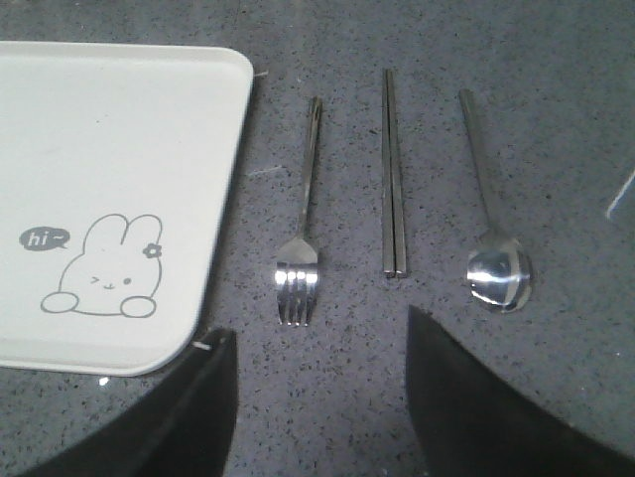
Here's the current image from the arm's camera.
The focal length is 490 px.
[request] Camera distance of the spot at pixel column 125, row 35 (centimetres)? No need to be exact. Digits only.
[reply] 43
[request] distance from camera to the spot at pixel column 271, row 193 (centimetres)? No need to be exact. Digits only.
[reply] 33
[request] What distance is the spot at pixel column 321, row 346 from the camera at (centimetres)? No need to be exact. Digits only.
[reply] 27
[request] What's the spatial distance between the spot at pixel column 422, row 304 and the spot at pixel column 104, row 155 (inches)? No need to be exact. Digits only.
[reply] 10
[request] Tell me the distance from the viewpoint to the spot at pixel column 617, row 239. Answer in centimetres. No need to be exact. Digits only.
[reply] 30
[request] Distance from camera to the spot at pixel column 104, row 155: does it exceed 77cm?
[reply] no
